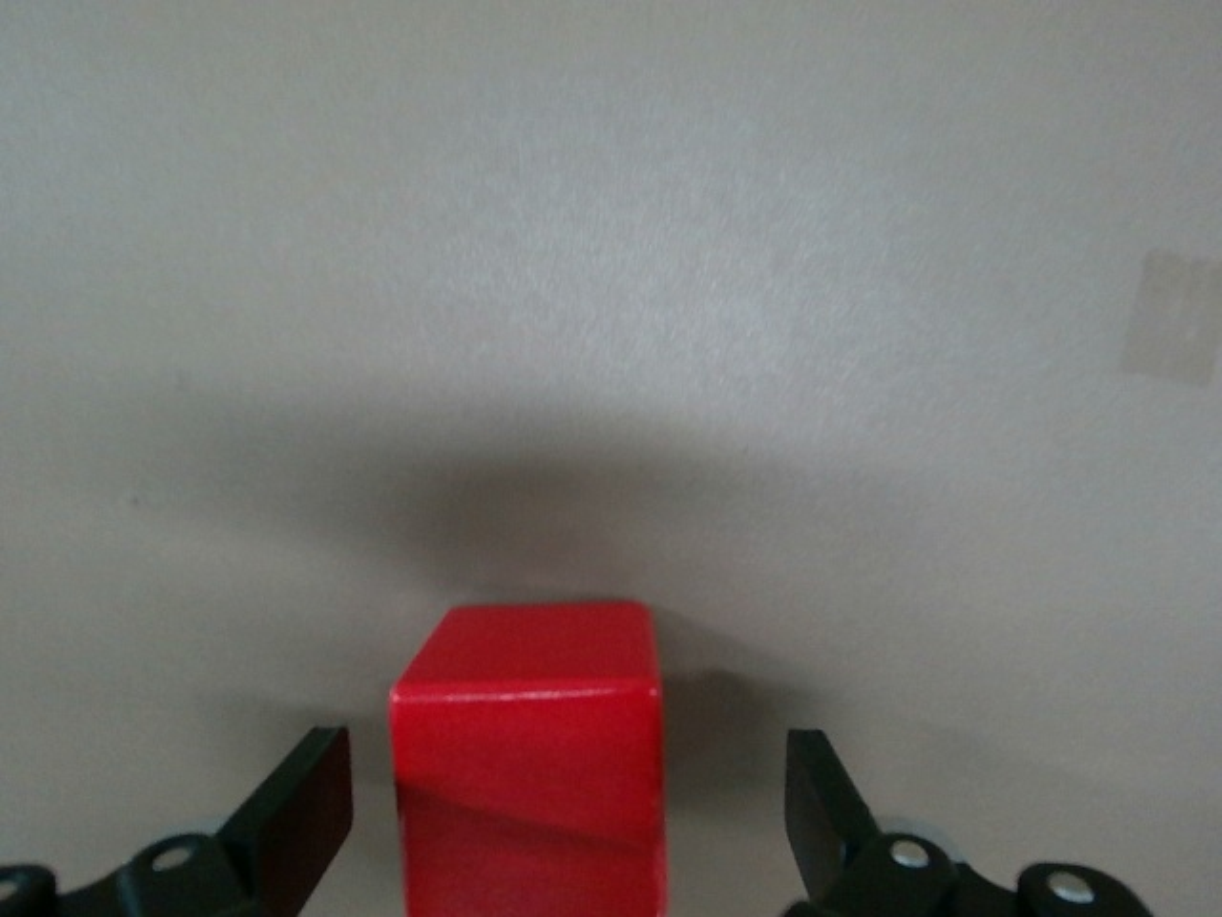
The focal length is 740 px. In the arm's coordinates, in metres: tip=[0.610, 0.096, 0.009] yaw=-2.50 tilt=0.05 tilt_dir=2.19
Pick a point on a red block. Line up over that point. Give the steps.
Red block: pixel (531, 738)
Going straight down, the gripper lands at: (570, 746)
Error right in the image ≈ -0.005 m
Error up in the image ≈ 0.017 m
Image right, in the arm's axes = (cos(yaw), sin(yaw)) = (cos(-2.50), sin(-2.50)) = (-0.801, -0.598)
Image up, in the arm's axes = (-sin(yaw), cos(yaw)) = (0.598, -0.801)
Move = error right × image right + error up × image up = -0.005 × (-0.801, -0.598) + 0.017 × (0.598, -0.801) = (0.014, -0.011) m
Goal = tip + move = (0.610, 0.096) + (0.014, -0.011) = (0.624, 0.085) m
Length of the move = √(0.014² + (-0.011)²) = 0.018 m
Already lined up (within 0.02 m)? 0.018 < 0.02, so yes
